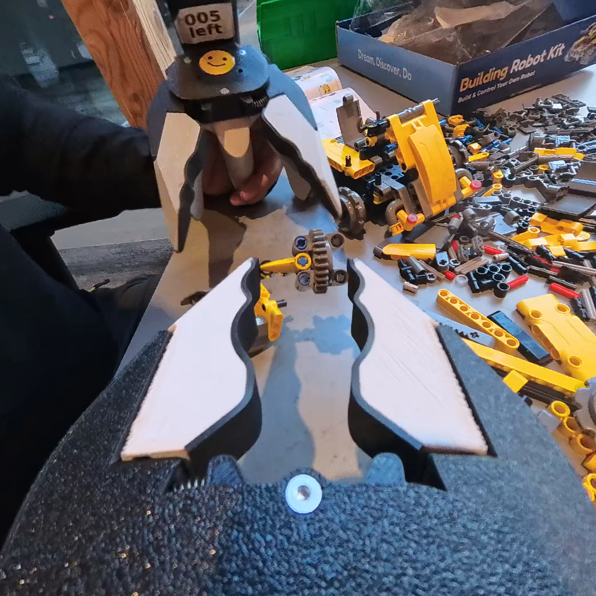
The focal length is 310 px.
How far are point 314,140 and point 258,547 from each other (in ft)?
0.73

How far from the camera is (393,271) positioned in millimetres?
237

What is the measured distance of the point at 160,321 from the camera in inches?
9.69

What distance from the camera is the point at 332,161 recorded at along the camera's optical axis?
11.18 inches

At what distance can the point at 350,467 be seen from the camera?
159 mm

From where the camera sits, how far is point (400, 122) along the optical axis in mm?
224

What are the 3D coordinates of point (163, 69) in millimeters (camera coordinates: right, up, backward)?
(-400, 683, -931)

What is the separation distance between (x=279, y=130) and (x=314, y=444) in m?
0.20

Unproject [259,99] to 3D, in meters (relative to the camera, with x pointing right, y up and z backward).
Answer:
(-0.029, 0.149, -0.232)

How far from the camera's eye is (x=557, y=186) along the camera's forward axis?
0.23 meters

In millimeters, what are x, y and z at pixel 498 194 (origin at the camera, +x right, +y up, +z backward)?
(171, 89, -260)

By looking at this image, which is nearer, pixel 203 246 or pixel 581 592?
pixel 581 592

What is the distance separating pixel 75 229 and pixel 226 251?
1829mm

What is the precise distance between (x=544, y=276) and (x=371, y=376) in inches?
7.92

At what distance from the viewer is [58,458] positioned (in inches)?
2.44

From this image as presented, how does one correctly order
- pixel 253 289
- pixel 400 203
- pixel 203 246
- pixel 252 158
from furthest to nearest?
1. pixel 203 246
2. pixel 252 158
3. pixel 400 203
4. pixel 253 289

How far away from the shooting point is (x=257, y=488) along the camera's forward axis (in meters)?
0.05

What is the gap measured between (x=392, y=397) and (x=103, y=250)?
1762mm

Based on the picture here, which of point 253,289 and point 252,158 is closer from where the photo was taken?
point 253,289

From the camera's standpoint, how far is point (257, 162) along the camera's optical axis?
28.1 centimetres

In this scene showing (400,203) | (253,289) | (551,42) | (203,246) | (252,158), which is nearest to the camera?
(253,289)

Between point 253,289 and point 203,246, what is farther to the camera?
point 203,246

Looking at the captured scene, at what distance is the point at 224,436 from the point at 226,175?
0.27 metres
